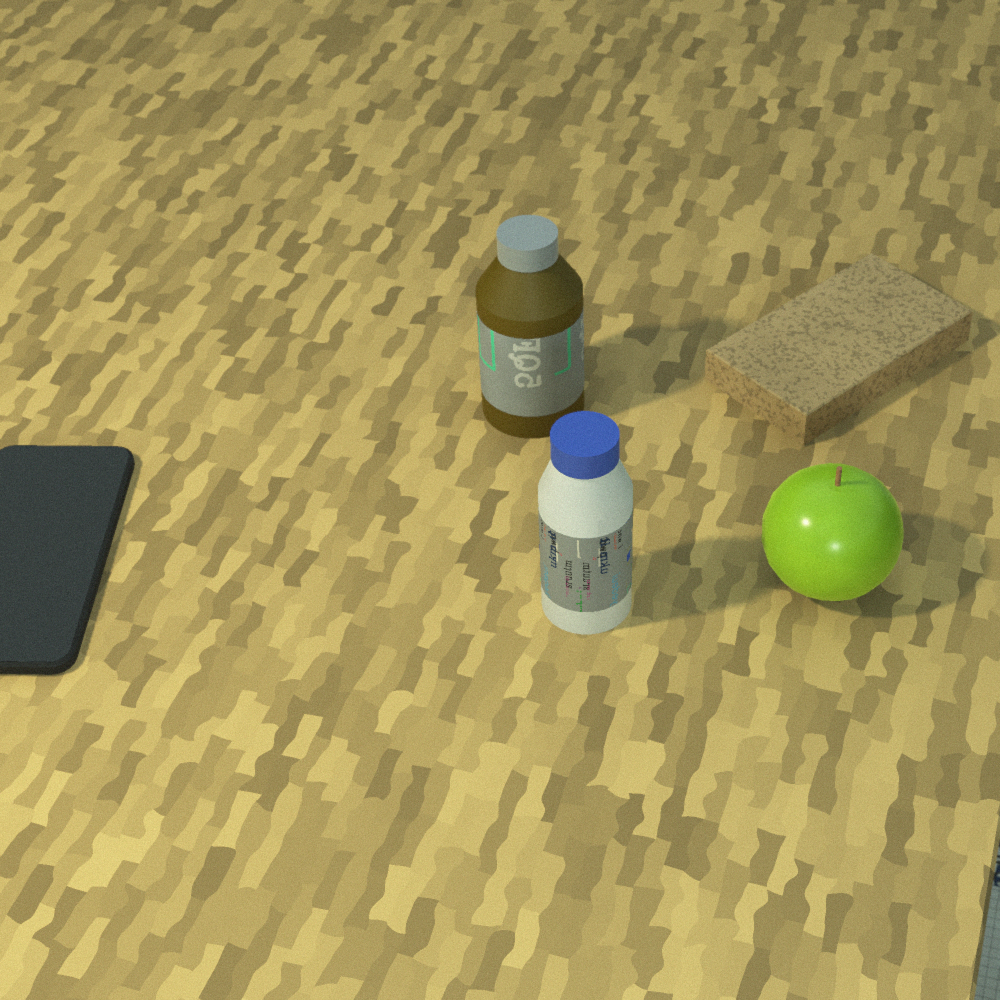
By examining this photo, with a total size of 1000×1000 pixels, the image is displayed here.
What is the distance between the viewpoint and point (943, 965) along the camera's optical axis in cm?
72.0

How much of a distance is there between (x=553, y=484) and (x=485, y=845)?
157 millimetres

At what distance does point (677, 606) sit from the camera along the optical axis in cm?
86.4

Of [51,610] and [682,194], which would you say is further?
[682,194]

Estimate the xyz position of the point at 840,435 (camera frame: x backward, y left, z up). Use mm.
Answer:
(-947, -174, 33)

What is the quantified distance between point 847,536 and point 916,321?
0.664 ft

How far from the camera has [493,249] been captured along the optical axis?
1078 mm

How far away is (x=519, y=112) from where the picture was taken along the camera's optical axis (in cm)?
118.6

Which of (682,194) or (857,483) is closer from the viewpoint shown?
(857,483)

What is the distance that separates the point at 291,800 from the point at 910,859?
260 mm

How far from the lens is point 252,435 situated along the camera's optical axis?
96.5cm

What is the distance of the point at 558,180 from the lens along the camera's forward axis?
1127mm

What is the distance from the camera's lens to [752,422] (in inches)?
37.69

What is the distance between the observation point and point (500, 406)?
0.947 m

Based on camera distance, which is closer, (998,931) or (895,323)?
(895,323)

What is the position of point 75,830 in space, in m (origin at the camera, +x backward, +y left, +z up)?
(-0.784, 0.180, -0.140)

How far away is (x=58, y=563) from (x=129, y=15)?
0.554m
